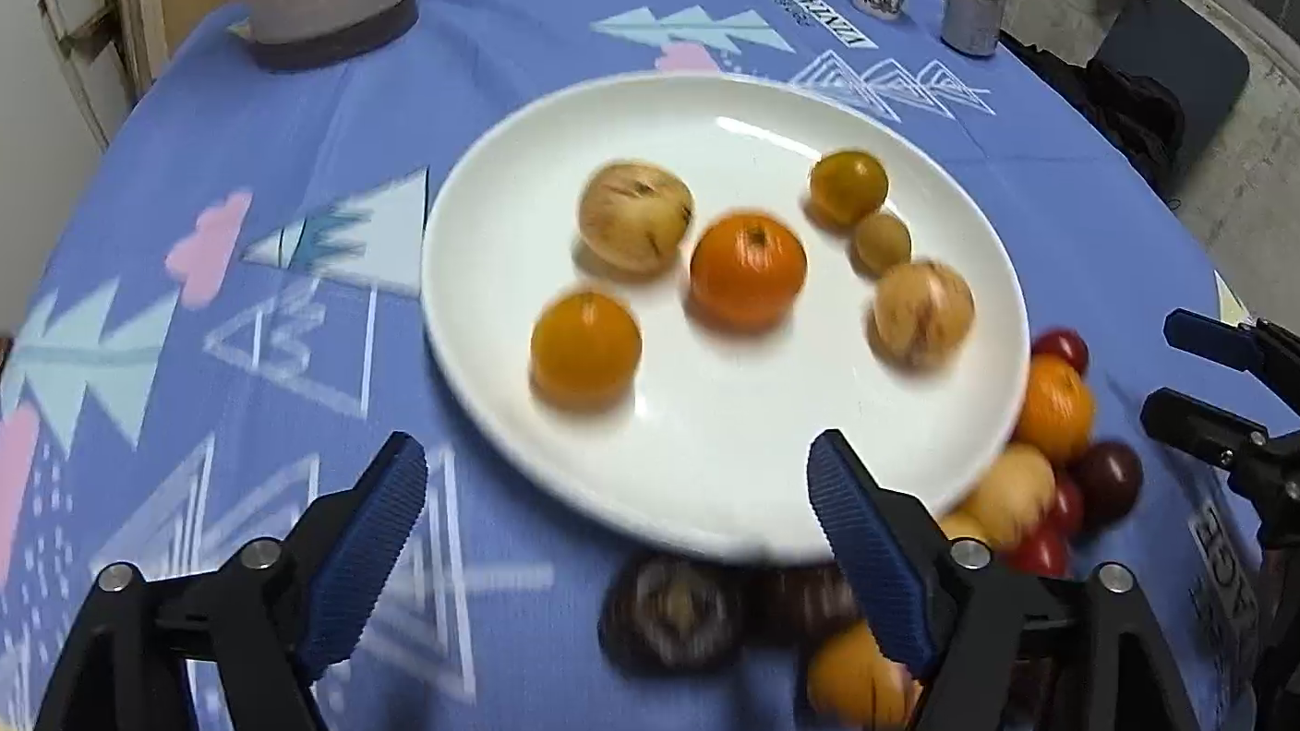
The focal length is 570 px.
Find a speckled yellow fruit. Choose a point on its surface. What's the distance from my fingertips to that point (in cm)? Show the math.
Where the fingertips would meet: at (616, 435), depth ≈ 13.1 cm
Speckled yellow fruit: at (635, 217), depth ≈ 21.9 cm
Ahead = object depth - fingertip depth = 21.9 - 13.1 = 8.8 cm
Right of the fingertips ≈ 0.7 cm
Down from the fingertips ≈ -6.2 cm
Total distance = √(ahead² + right² + down²) = √(8.8² + 0.7² + (-6.2)²) = 10.8 cm
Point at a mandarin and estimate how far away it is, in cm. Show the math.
Pixel: (748, 269)
Edge pixels: (693, 249), (794, 300)
Apparent span = √((794 - 693)² + (300 - 249)²) = 113 px
True span ≈ 4.3 cm
Distance = focal length × true span / apparent span = 570 × 4.3 / 113 = 21.7 cm
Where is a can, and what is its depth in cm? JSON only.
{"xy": [974, 9], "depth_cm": 42.8}
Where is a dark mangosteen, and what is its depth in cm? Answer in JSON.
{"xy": [674, 613], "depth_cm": 14.0}
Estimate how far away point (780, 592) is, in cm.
14.0
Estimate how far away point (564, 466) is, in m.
0.168
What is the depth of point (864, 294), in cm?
23.9
